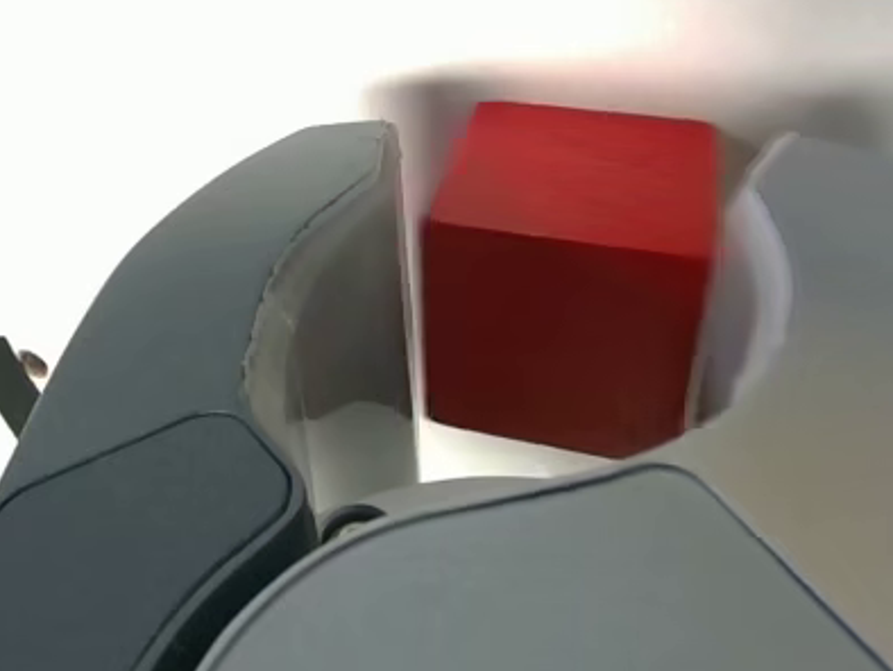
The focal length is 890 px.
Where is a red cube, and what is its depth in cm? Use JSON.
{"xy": [576, 266], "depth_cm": 11.6}
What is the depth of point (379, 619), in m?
0.055
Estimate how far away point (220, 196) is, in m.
0.103
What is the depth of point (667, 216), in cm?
11.9
